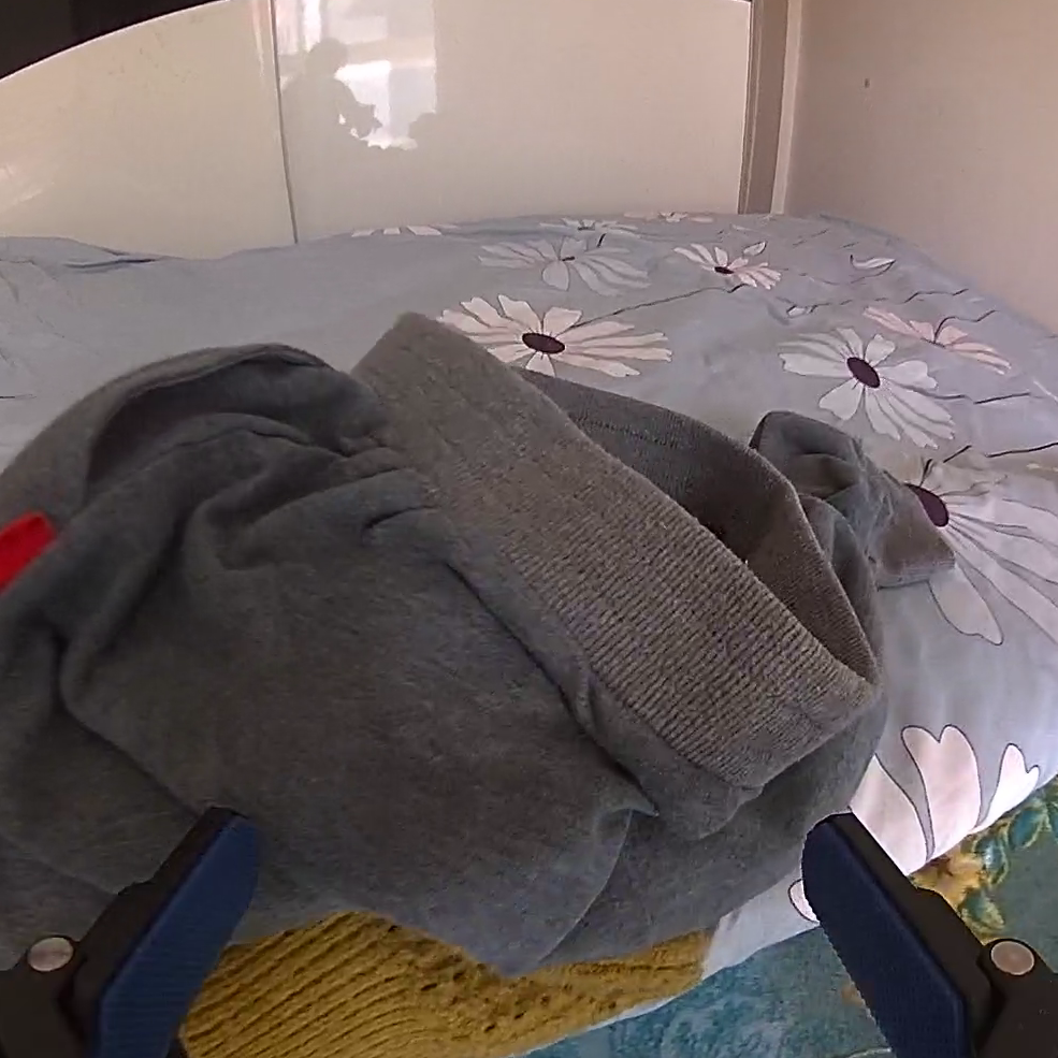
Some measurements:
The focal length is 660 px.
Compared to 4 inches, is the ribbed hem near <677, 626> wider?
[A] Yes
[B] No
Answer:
B
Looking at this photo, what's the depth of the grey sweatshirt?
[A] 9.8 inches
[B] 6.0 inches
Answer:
B
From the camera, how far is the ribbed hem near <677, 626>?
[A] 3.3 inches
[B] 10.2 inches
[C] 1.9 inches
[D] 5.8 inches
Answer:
D
